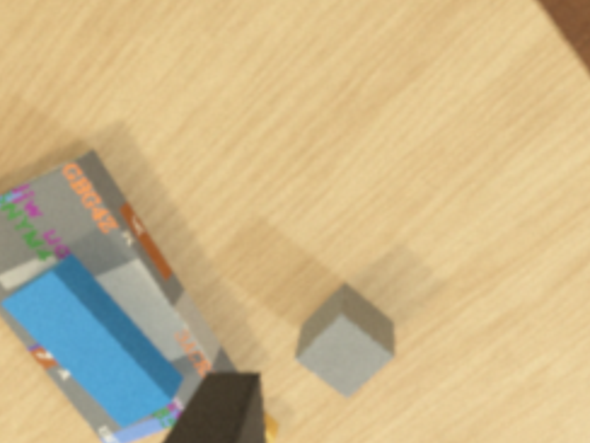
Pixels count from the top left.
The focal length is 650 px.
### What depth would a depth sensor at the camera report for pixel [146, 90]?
12.1 inches

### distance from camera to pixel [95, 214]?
12.2 inches

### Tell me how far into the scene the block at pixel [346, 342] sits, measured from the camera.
11.9 inches

